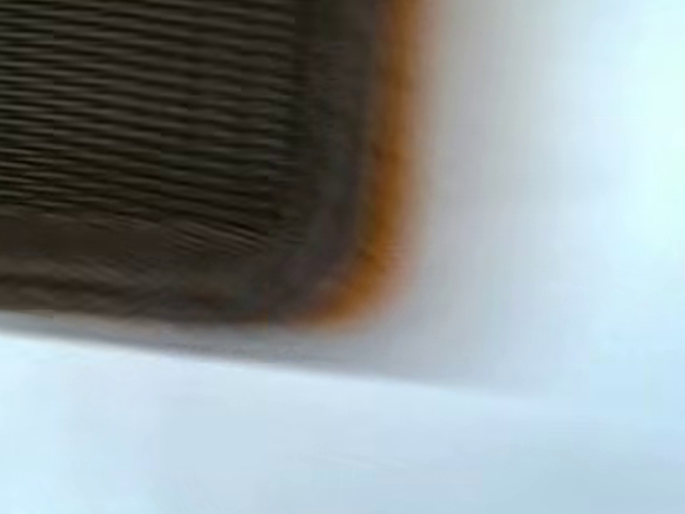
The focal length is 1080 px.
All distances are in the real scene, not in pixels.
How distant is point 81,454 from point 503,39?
0.866 feet

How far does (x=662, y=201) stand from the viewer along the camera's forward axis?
1.420ft

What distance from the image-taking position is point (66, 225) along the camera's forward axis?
0.452 metres

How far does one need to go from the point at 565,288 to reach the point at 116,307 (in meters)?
0.178

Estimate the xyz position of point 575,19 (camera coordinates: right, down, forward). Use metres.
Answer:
(0.092, -0.094, 0.446)

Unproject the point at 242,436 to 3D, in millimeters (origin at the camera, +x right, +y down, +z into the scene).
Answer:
(-45, 80, 475)

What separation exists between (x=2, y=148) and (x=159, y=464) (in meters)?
0.162

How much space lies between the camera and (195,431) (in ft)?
1.581

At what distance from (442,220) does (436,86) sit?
2.20 inches

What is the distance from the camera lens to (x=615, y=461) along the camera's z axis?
0.432 m

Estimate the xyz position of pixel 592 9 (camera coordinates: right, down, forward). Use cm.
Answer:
(9.8, -9.7, 44.4)

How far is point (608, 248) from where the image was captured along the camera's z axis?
0.437m

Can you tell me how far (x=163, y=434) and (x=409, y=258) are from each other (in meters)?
0.138

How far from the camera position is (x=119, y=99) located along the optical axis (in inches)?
18.82

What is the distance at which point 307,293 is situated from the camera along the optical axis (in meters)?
0.379

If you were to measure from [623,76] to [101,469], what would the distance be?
285 mm

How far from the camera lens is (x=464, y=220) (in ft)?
1.488

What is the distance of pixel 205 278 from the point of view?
1.267ft
